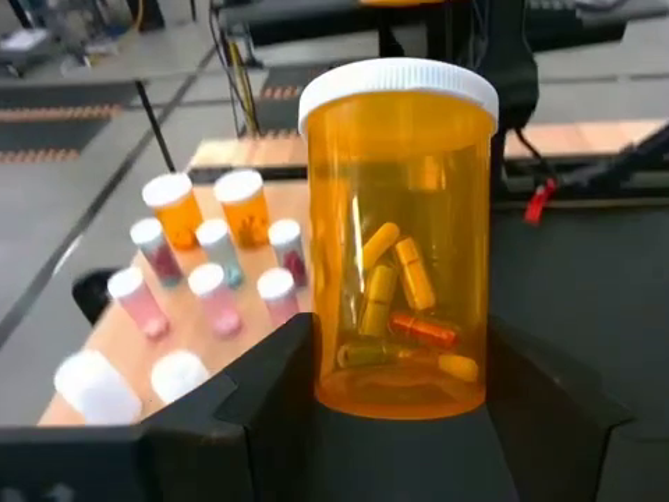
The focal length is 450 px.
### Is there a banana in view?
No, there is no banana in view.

### Where along the depth axis is the orange bottle near x=397, y=239, counting from the camera?
Roughly 91 mm.

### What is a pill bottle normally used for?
It is used for storing medicine.

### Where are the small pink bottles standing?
On the light wooden surface

